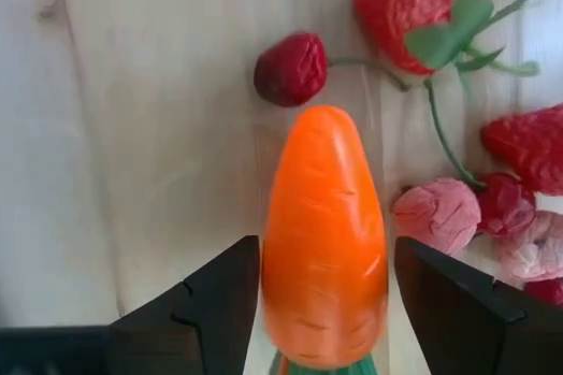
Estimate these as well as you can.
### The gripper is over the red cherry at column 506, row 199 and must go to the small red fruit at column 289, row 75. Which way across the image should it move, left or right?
left

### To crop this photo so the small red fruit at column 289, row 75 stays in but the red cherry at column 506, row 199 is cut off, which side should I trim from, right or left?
right

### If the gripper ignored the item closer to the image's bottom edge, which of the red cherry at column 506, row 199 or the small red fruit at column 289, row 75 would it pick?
the small red fruit

